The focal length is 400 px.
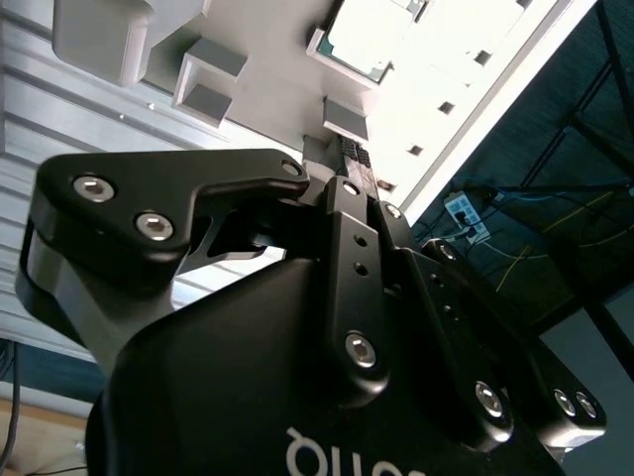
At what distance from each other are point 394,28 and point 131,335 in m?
0.24

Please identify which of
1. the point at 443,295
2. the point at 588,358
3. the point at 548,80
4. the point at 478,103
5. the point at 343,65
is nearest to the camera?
the point at 443,295

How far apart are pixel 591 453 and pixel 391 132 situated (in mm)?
1684

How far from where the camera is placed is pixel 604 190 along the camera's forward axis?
3.535ft

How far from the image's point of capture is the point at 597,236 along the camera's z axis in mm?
1387

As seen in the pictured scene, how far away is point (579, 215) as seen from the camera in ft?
4.35

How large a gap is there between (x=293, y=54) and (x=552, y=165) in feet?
3.97

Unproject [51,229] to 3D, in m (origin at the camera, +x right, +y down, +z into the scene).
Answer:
(-0.049, -0.001, 0.072)

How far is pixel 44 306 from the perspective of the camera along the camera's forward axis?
3.43 inches

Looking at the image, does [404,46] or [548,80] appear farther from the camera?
[548,80]

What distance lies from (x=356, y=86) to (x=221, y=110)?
9.5cm

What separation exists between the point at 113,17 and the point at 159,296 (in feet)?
0.34

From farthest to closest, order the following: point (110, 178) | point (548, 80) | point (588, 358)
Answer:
point (588, 358) > point (548, 80) > point (110, 178)

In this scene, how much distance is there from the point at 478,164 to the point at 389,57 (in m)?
1.09

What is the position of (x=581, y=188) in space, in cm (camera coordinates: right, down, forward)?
(72.4, -12.9, 105.3)

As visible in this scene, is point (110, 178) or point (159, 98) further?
point (159, 98)

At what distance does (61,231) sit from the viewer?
71mm

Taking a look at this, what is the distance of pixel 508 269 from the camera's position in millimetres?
1495

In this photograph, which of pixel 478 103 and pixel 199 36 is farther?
pixel 478 103

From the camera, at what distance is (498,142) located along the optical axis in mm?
1173

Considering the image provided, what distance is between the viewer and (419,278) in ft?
0.33

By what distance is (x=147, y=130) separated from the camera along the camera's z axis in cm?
31.0

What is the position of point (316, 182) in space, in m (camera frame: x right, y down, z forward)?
(0.001, -0.018, 0.135)
